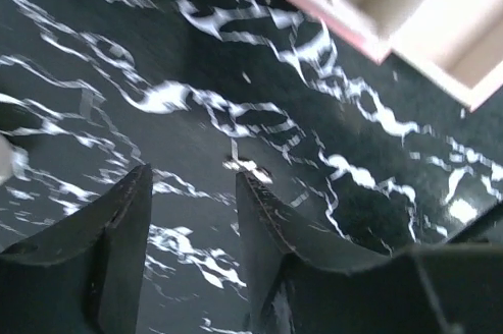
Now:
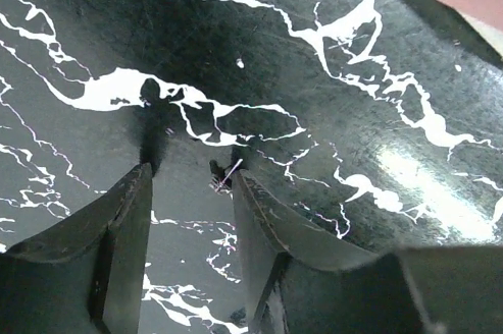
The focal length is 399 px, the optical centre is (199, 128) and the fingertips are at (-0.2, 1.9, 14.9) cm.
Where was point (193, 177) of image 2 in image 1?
[219, 159]
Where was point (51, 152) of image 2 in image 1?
[125, 141]
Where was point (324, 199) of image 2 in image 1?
[315, 175]
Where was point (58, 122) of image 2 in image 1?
[130, 120]
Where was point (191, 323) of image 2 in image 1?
[223, 285]
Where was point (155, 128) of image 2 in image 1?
[192, 123]
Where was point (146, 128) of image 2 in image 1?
[186, 123]
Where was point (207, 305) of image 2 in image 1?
[235, 269]
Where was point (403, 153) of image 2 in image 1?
[367, 139]
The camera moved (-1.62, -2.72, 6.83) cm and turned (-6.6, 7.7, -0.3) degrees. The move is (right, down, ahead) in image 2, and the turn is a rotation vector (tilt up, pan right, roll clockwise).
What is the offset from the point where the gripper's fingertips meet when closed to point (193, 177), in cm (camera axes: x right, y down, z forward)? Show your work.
In image 1: (219, 159)
Lens distortion: small
Corrected for the turn = (219, 159) rotated by (6.6, -7.7, 0.3) degrees = (165, 113)
Shift in y = 113 − 177 = -64 px
Pixels from centre = 113 − 128 = -15 px
Depth = (focal length × move down − pixels from centre × move ahead) / shift = (399 × (-2.72) − (-15) × 6.83) / (-64) = (-1085.28 − (-102.45)) / (-64) = -982.83 / (-64) = 15.4 cm
Right of the camera = (x − centre x) × depth / focal length = (193 − 199) × 15.4 / 399 = -0.2 cm
Down from the camera = (y − centre y) × depth / focal length = (177 − 128) × 15.4 / 399 = 1.9 cm
From the fingertips = (right, down, depth) − fingertips = (-0.2, 1.9, 15.4) − (-0.2, 1.9, 14.9) = (0.0, 0.0, 0.5) cm
Between the fingers? yes
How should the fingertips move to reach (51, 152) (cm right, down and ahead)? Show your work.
In image 1: (125, 141)
Lens distortion: small
Corrected for the turn = (125, 141) rotated by (6.6, -7.7, 0.3) degrees = (67, 94)
Shift in y = 94 − 152 = -58 px
Pixels from centre = 94 − 128 = -34 px
Depth = (focal length × move down − pixels from centre × move ahead) / shift = (399 × (-2.72) − (-34) × 6.83) / (-58) = (-1085.28 − (-232.22)) / (-58) = -853.06 / (-58) = 14.7 cm
Right of the camera = (x − centre x) × depth / focal length = (51 − 199) × 14.7 / 399 = -5.5 cm
Down from the camera = (y − centre y) × depth / focal length = (152 − 128) × 14.7 / 399 = 0.9 cm
From the fingertips = (right, down, depth) − fingertips = (-5.5, 0.9, 14.7) − (-0.2, 1.9, 14.9) = (-5.3, -1.0, -0.2) cm
Between the fingers? no
